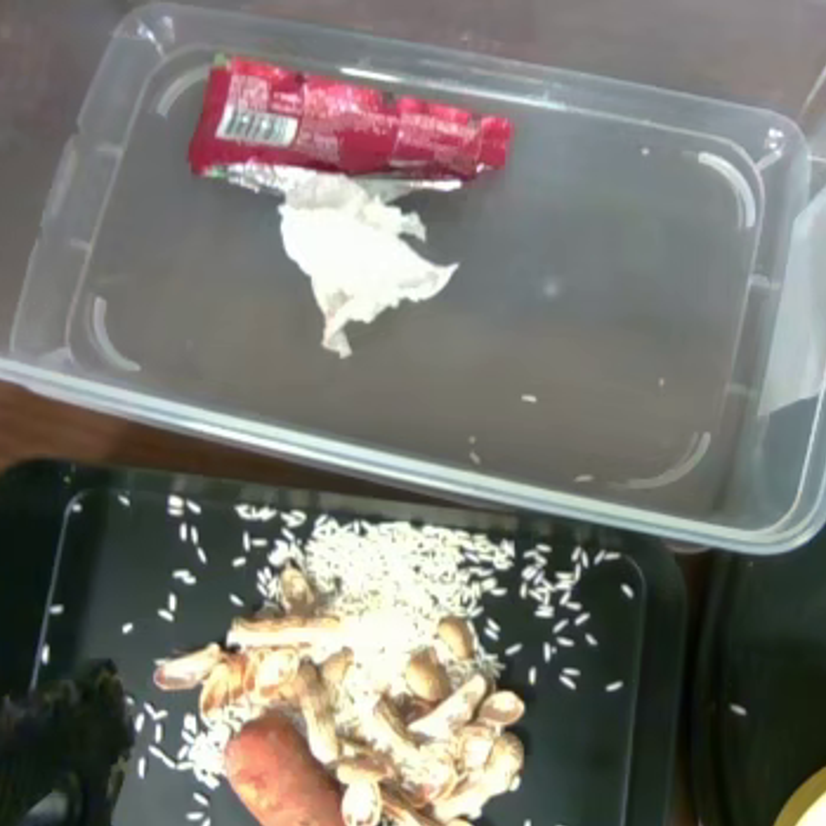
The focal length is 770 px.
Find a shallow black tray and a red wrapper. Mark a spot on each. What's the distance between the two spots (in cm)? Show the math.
Shallow black tray: pixel (76, 551), depth ≈ 32.9 cm
Red wrapper: pixel (298, 119), depth ≈ 33.8 cm
Gap in the image plane ≈ 21.2 cm
Depth gap = 33.8 − 32.9 = 0.9 cm
Straight-line distance = √(gap in the image plane² + depth gap²) = √(21.2² + 0.9²) = 21.2 cm
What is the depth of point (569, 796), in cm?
29.9
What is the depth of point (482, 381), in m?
0.32
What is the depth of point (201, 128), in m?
0.34
